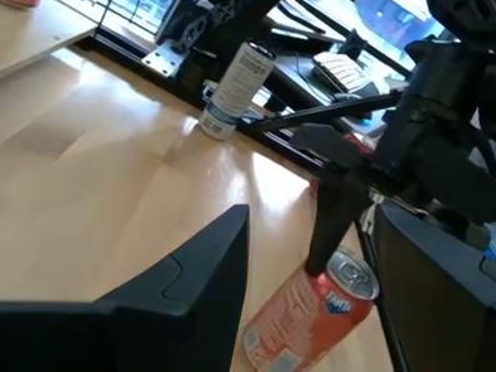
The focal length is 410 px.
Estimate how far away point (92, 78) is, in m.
0.58
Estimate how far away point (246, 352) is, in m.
0.35
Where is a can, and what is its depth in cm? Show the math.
Position in the image: (321, 304)
Endpoints: (282, 285), (336, 344)
Size in the image = √((336 − 282)² + (344 − 285)²) = 80 px
Real size ≈ 6.0 cm
Depth = focal length × real size ÷ size in the image = 410 × 6.0 ÷ 80 = 30.8 cm
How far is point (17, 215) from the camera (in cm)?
33.8
